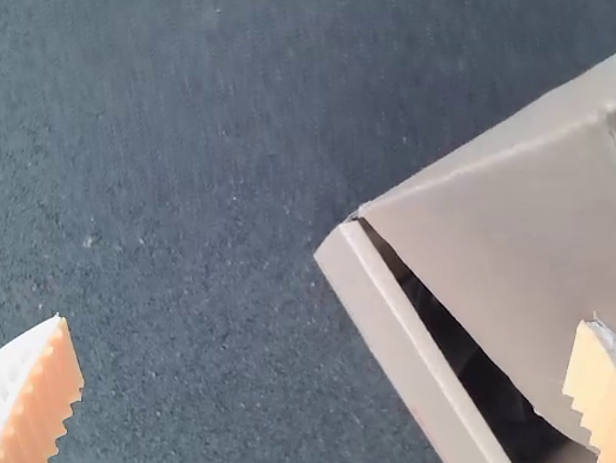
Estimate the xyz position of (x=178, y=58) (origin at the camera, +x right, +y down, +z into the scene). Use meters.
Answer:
(-0.061, -0.081, 0.294)

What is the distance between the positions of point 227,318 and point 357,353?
5.6 cm

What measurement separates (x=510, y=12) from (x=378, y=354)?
18.8 cm

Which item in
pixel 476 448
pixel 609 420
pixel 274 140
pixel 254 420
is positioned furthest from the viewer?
pixel 274 140

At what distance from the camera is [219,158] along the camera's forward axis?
28.7 cm

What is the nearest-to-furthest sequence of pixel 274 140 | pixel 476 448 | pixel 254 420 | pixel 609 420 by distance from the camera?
pixel 609 420 → pixel 476 448 → pixel 254 420 → pixel 274 140

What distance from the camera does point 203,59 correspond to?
29.5cm

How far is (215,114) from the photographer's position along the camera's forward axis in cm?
29.0

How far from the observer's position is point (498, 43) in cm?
31.0

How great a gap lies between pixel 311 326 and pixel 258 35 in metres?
0.136

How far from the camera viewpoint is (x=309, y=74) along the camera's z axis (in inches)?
11.72

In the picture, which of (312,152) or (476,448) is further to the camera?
(312,152)

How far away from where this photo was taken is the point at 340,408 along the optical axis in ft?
0.887

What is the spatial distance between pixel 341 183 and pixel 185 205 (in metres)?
0.068

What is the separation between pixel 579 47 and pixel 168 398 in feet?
0.883

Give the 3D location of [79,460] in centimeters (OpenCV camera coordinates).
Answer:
(-10.0, 10.0, 25.6)

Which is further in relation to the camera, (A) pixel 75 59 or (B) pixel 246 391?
(A) pixel 75 59

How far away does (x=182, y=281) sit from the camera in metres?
0.275

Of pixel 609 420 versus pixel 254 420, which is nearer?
pixel 609 420

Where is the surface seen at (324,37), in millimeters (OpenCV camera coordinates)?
(8, -92, 302)

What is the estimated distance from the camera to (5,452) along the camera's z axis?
0.089 m

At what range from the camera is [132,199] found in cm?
28.0

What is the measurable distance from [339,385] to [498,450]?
0.097 metres
